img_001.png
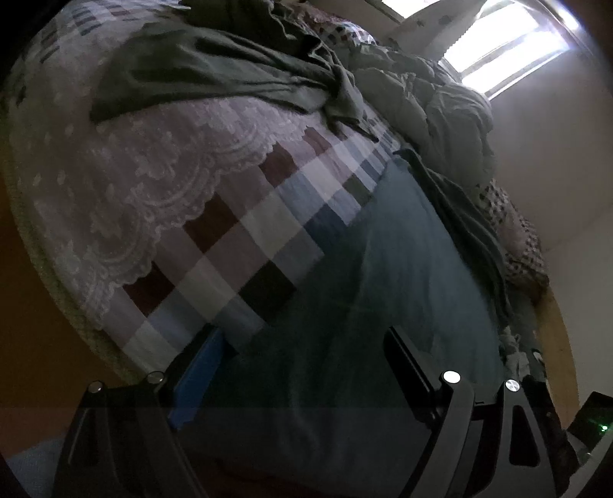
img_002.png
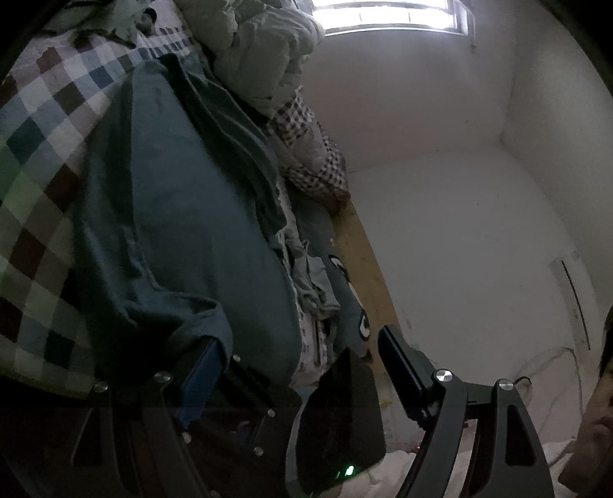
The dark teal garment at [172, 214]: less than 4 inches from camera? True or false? False
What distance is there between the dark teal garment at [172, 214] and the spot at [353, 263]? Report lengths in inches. 51.4 inches
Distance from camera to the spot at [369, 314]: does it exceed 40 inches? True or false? True
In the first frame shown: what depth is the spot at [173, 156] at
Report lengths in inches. 4.3 inches
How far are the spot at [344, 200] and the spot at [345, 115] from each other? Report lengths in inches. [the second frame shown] 24.5 inches
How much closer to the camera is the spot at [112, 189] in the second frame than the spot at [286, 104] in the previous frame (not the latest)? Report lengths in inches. 2.0 inches
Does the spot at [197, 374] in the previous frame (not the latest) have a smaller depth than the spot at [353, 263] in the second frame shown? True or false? True
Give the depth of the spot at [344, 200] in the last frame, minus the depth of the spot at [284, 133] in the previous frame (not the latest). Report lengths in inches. 51.5 inches
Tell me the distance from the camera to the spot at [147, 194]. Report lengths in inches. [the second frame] 6.5 inches
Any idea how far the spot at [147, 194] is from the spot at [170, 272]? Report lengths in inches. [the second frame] 2.8 inches
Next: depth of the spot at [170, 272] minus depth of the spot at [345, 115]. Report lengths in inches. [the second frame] -46.5 inches
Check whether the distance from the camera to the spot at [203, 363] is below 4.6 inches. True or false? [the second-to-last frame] True
